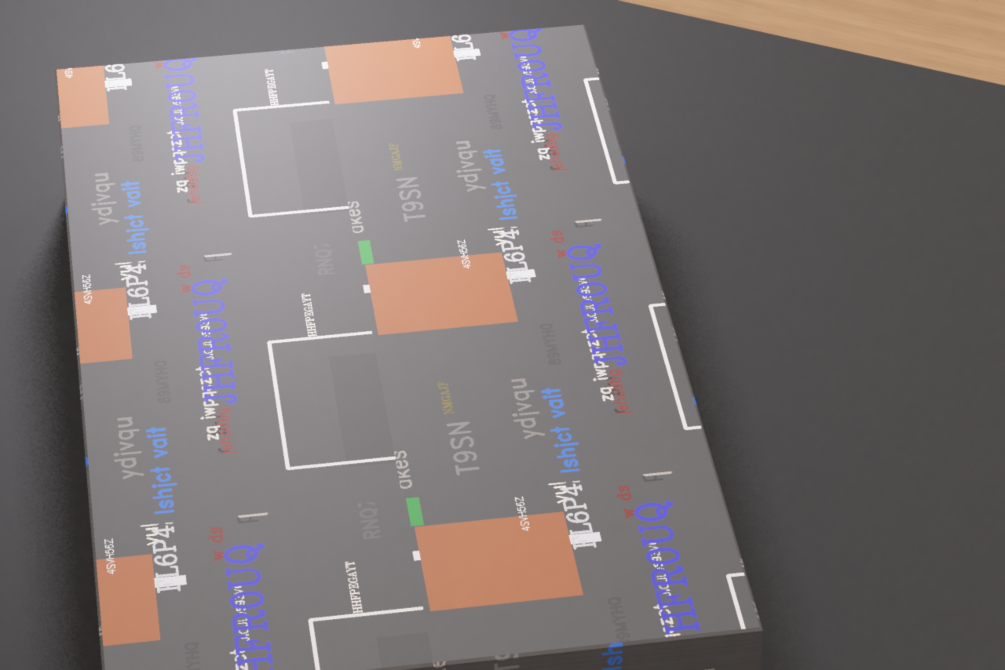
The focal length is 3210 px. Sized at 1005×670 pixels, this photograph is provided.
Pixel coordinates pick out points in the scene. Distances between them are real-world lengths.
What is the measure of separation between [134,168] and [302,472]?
0.159m

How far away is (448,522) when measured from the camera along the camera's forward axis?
3.089ft

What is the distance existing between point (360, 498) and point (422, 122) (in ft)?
0.603

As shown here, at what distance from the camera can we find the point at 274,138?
1.080 metres

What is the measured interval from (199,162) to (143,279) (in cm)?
6.2

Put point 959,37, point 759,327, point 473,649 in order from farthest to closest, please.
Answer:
point 959,37
point 759,327
point 473,649

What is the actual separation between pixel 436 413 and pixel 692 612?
0.112 metres

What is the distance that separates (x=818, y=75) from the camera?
3.936 ft

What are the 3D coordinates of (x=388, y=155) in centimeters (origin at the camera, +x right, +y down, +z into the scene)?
(-3.8, -6.0, 107.3)

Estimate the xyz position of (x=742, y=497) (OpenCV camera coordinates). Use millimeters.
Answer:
(77, 52, 1029)

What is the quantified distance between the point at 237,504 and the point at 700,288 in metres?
0.227

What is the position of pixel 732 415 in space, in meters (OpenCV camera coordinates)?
(0.076, 0.027, 1.058)

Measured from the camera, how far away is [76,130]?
1083 mm

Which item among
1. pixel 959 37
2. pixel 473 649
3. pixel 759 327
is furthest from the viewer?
pixel 959 37

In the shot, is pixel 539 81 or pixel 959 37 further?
pixel 959 37

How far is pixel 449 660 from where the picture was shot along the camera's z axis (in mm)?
900

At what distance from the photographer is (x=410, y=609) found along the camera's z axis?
91.5 centimetres

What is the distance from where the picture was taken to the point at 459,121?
3.569 ft

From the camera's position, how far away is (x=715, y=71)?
1202 mm

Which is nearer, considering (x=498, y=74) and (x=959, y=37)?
(x=498, y=74)

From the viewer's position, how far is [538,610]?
0.915 meters

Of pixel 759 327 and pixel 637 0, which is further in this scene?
pixel 637 0

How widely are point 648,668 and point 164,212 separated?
24.5 centimetres
